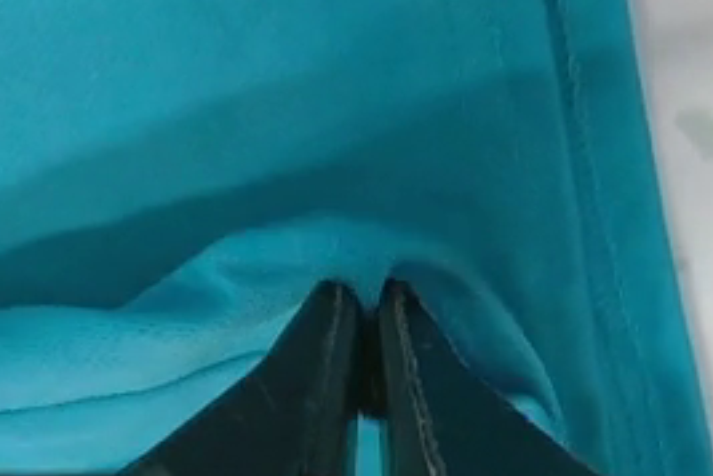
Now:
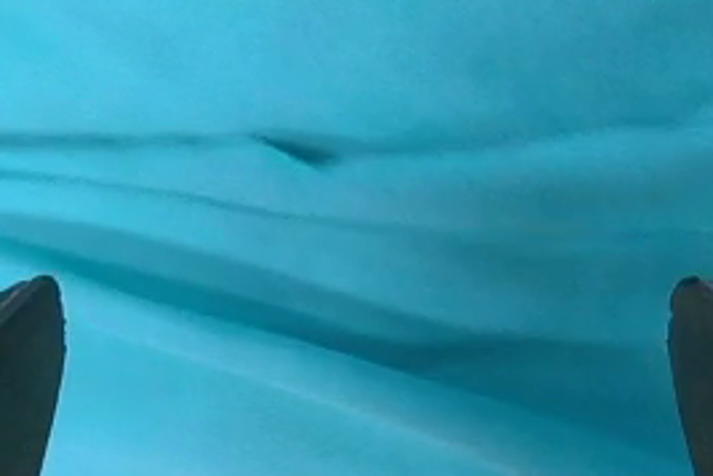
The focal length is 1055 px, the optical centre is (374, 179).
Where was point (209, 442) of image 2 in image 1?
out of view
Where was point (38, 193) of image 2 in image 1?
out of view
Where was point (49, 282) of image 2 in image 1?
on the gripper
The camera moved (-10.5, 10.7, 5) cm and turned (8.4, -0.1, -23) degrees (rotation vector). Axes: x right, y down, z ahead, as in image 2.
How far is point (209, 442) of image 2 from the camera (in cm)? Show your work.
Same point in image 1: out of view, so can't triangulate
Estimated depth ≈ 23.8 cm
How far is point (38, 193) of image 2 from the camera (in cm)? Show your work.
Same point in image 1: out of view, so can't triangulate
Estimated depth ≈ 23.2 cm
